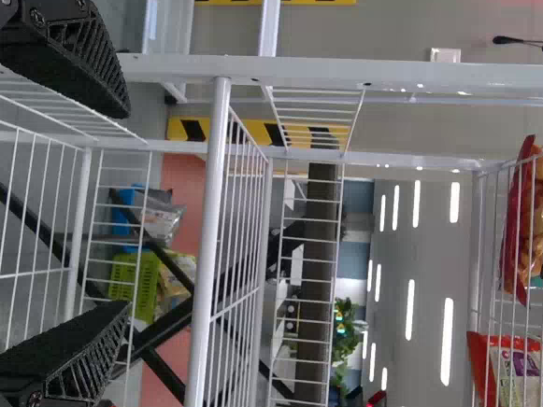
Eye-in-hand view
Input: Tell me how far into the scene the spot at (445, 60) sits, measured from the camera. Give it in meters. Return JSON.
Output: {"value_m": 1.44}
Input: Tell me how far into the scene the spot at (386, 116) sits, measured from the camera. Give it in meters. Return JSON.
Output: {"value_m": 1.47}
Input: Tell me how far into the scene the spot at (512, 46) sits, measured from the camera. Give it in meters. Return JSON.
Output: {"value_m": 1.42}
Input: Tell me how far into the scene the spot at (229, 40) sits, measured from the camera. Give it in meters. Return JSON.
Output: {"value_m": 1.61}
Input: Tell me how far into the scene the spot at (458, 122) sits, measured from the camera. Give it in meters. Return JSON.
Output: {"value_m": 1.42}
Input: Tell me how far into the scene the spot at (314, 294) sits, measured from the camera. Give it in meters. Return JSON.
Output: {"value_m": 0.47}
